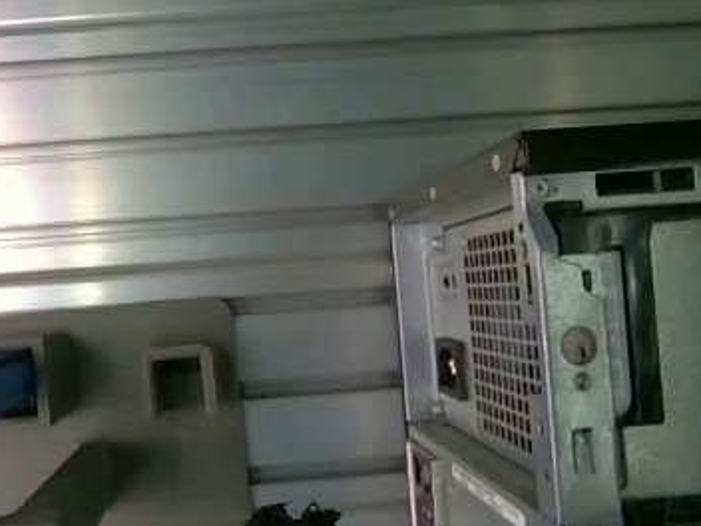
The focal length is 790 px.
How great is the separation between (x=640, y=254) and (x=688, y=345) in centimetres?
3.3

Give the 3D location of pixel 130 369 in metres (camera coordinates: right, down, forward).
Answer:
(-0.101, 0.049, 0.352)

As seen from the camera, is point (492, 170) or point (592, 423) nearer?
point (592, 423)

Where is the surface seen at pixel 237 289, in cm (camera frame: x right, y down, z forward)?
(-5.3, 1.3, 36.7)

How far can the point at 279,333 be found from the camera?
1.209 feet

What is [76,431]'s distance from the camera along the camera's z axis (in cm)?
34.6

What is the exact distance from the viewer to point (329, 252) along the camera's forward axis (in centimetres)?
37.4

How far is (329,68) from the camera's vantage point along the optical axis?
0.377 m

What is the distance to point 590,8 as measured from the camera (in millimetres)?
398

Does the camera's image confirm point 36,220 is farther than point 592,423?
Yes

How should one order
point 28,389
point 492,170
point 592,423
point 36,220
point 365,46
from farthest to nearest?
point 365,46
point 36,220
point 28,389
point 492,170
point 592,423

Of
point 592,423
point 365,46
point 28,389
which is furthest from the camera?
point 365,46

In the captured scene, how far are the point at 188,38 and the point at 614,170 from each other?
22.4 cm

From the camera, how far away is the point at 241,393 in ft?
1.199

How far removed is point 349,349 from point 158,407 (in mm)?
96

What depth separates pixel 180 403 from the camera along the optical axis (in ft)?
1.134

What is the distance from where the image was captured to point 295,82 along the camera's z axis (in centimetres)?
37.4

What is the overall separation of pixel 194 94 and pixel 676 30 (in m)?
0.236

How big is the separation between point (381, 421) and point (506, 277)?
12.9 cm

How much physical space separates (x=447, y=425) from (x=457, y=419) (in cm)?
1.3

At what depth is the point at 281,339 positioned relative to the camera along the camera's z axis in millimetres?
369

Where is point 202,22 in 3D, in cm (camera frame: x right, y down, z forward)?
(-7.1, -11.4, 36.9)

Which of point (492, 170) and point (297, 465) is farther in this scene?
point (297, 465)
